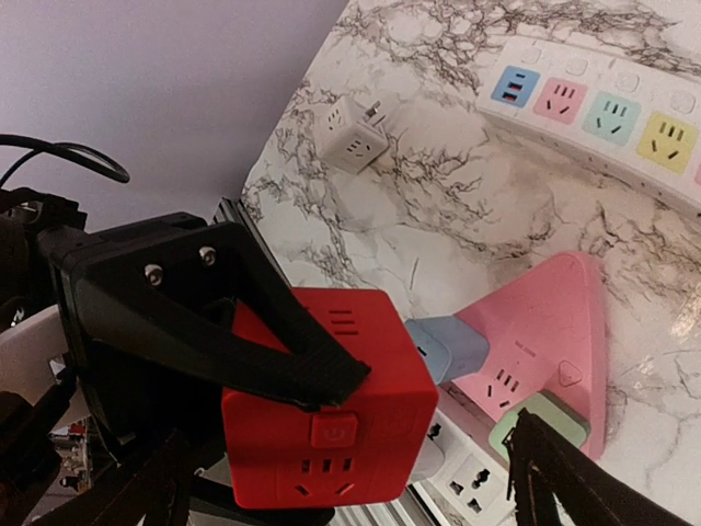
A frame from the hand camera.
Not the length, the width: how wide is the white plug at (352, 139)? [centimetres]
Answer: 7.7 cm
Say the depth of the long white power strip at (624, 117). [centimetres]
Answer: 18.1 cm
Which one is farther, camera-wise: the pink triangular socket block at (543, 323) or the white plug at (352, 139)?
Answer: the white plug
